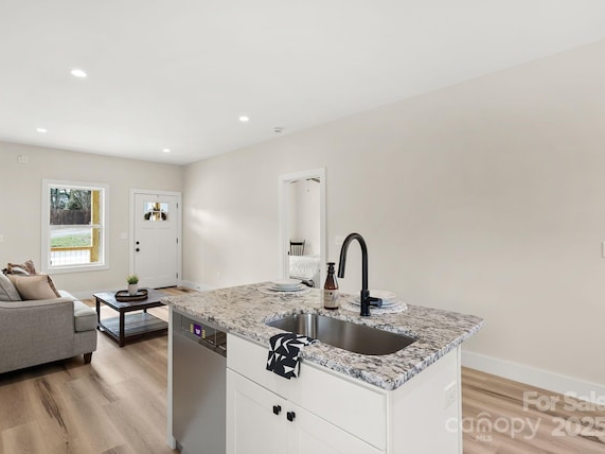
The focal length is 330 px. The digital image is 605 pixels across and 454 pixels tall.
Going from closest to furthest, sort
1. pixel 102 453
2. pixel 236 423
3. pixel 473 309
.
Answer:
pixel 236 423, pixel 102 453, pixel 473 309

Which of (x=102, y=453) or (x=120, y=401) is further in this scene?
(x=120, y=401)

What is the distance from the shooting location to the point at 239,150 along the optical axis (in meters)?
5.67

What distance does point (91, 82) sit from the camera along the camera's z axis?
2995 millimetres

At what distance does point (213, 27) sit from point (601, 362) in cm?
365

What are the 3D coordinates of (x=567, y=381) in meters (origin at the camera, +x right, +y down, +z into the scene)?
(2.03, 1.18, 2.62)

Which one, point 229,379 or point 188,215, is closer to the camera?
point 229,379

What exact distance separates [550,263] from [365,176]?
1921 mm

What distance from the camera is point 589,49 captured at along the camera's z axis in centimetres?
254

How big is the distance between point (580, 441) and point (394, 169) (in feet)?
8.40

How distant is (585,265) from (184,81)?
3616mm

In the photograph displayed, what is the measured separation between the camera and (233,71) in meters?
2.87

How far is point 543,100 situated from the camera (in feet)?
8.93

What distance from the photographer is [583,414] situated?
2377 mm

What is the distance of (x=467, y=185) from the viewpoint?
3.09 m

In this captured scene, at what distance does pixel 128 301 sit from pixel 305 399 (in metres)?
3.32

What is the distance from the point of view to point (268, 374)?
1.28m

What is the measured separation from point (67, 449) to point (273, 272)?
10.8 ft

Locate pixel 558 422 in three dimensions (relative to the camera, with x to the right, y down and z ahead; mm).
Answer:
(1708, 1304, 2271)

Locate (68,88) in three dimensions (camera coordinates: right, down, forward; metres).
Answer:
(-2.24, -1.32, 3.12)

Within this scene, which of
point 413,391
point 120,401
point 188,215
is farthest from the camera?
point 188,215

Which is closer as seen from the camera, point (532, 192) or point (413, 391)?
point (413, 391)

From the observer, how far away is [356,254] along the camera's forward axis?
3.89 meters
